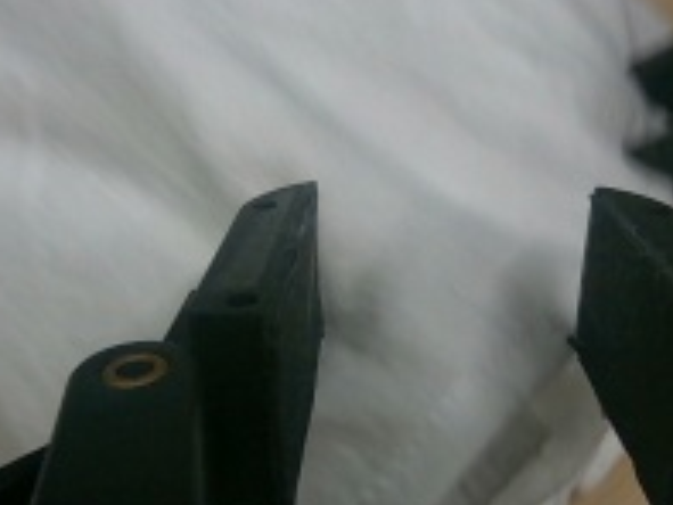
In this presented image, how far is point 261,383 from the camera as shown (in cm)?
7.7

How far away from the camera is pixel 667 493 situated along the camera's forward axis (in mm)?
78

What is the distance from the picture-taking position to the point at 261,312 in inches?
2.98

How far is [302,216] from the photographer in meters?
0.10

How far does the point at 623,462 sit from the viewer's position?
17.4cm

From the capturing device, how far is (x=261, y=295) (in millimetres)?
79

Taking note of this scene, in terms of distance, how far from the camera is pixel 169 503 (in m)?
0.06

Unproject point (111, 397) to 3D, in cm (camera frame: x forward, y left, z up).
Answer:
(6.9, 2.0, -1.3)

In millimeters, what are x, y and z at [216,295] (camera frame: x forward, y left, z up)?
(79, 12, -4)

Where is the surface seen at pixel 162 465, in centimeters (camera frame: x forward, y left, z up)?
(6.0, 1.4, -1.7)

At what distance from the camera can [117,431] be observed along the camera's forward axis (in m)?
0.06

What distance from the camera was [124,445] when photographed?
6.3 cm
